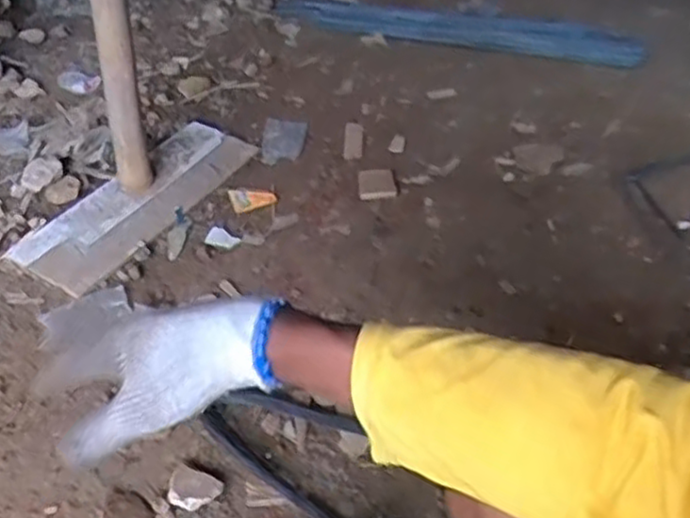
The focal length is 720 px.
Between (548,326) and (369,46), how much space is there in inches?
39.39

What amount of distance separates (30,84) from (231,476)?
123.5cm

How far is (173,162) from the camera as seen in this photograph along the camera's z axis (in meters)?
1.460

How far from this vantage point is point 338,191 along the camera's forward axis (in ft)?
4.595

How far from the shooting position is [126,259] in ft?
4.024

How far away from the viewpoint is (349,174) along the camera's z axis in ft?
4.778

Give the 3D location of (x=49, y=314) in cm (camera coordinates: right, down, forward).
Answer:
(-47.2, 8.9, 113.0)

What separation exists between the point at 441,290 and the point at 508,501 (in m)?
0.810

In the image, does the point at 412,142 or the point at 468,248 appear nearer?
the point at 468,248

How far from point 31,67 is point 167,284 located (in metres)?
0.929

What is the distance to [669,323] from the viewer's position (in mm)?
1120

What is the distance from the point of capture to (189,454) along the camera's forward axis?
0.950 meters

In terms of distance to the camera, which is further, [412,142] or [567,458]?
[412,142]

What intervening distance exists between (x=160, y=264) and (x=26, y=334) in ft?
0.815

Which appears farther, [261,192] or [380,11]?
[380,11]

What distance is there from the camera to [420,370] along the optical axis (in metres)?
0.386

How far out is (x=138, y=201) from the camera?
53.44 inches

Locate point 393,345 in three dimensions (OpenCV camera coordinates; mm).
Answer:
(26, 47, 396)

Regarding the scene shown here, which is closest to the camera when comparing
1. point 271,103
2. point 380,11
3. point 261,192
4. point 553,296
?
point 553,296

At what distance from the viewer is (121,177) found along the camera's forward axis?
136.7 cm

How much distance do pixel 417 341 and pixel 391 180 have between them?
39.94 inches

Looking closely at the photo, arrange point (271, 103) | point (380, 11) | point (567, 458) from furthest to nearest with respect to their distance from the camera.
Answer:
point (380, 11), point (271, 103), point (567, 458)

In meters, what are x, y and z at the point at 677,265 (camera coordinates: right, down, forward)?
(0.533, 0.010, 1.179)
